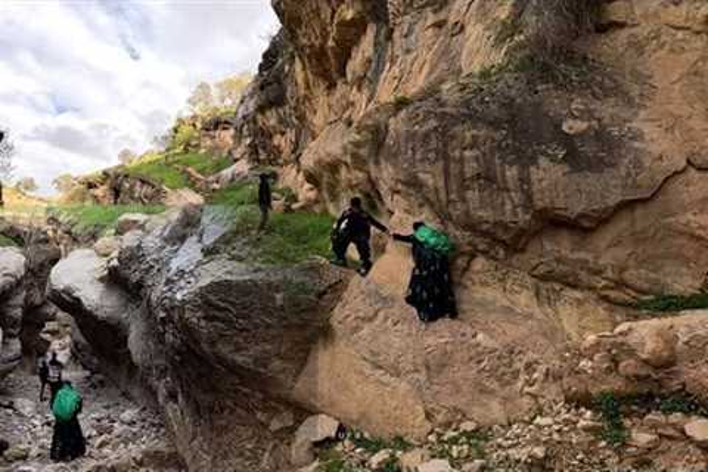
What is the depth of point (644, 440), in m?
8.250
